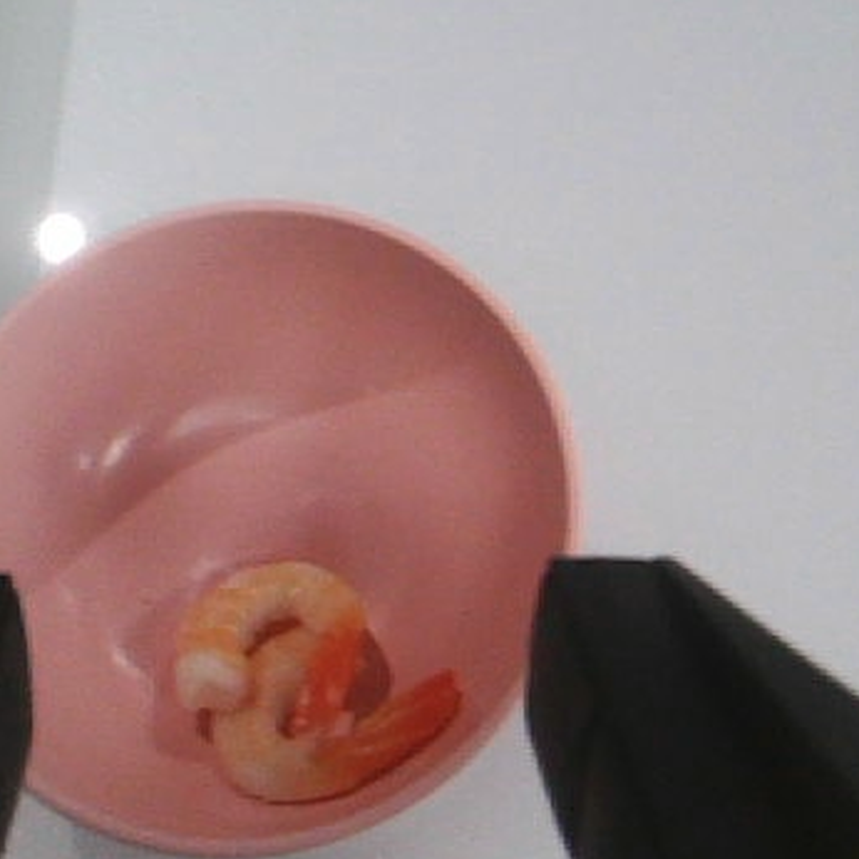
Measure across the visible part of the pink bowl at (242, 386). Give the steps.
True size: about 12.8 cm
Opposite edges: (117, 239), (401, 807)
Size in pixels = sqrt((401 - 117)^2 + (807 - 239)^2) = 635 px
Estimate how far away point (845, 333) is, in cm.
30.7
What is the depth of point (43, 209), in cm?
34.3
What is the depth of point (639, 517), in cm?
29.2
